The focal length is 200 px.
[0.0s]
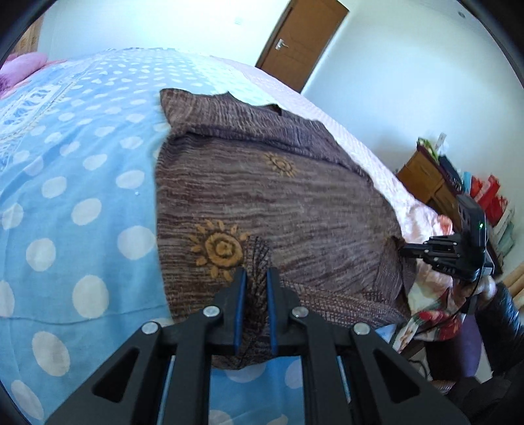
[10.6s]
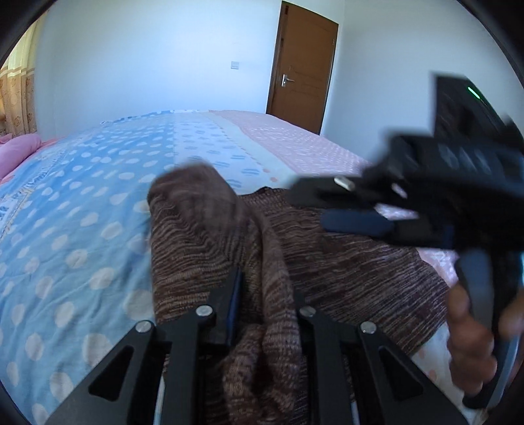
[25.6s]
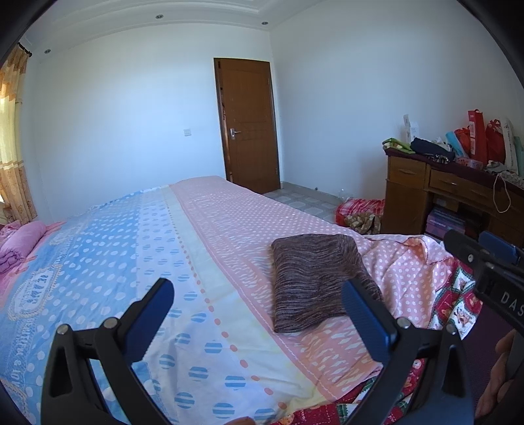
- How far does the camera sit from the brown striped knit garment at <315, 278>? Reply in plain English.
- In camera coordinates, the brown striped knit garment at <315, 278> has a depth of 362 millimetres.
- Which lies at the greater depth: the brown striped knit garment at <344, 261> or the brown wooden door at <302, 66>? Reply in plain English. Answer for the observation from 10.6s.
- Between the brown wooden door at <302, 66> and the brown striped knit garment at <344, 261>, the one that lies farther from the camera is the brown wooden door.
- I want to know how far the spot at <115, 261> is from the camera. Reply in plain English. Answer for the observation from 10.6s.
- The z-distance from the camera to the spot at <115, 261> is 155 millimetres.
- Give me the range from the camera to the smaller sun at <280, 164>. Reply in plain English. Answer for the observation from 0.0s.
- The camera depth at the smaller sun at <280, 164> is 253 millimetres.
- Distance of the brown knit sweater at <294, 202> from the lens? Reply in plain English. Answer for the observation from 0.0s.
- Seen from the camera, the brown knit sweater at <294, 202> lies at a depth of 214 millimetres.
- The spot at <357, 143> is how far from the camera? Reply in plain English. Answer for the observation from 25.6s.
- From where the picture was taken, the spot at <357, 143> is about 1772 millimetres away.
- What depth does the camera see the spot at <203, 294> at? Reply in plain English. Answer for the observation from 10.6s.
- The distance between the lens and the spot at <203, 294> is 113 millimetres.
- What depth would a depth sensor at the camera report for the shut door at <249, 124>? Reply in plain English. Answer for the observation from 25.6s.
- The distance from the camera to the shut door at <249, 124> comes out to 2379 millimetres.
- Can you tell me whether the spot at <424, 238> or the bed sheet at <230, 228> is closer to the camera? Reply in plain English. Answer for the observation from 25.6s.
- Comparing the spot at <424, 238> and the bed sheet at <230, 228>, the smaller distance from the camera belongs to the spot at <424, 238>.
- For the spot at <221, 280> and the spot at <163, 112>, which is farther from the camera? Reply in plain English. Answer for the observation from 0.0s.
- Between the spot at <221, 280> and the spot at <163, 112>, the one lying at greater depth is the spot at <163, 112>.
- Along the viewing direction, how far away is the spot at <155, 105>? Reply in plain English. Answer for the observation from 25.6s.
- The spot at <155, 105> appears at a camera distance of 1744 millimetres.
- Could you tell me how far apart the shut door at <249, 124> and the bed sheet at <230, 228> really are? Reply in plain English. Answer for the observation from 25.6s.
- The shut door at <249, 124> and the bed sheet at <230, 228> are 2196 millimetres apart.
